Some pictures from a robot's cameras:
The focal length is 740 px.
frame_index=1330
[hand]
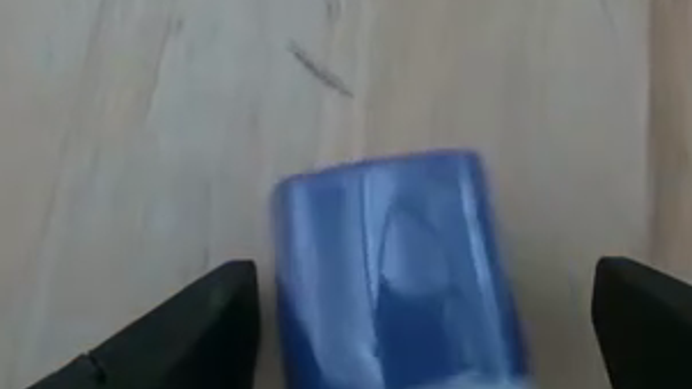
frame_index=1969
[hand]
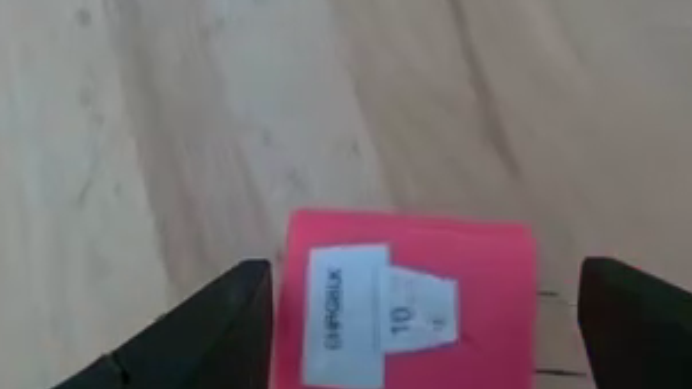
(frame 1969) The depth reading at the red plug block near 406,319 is 4 inches.
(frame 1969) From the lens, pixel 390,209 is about 6 inches away.
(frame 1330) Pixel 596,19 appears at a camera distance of 5 inches.
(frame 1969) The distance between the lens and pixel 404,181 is 6 inches.
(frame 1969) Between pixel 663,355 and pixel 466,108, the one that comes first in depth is pixel 663,355.
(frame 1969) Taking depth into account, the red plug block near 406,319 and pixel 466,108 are 2 inches apart.
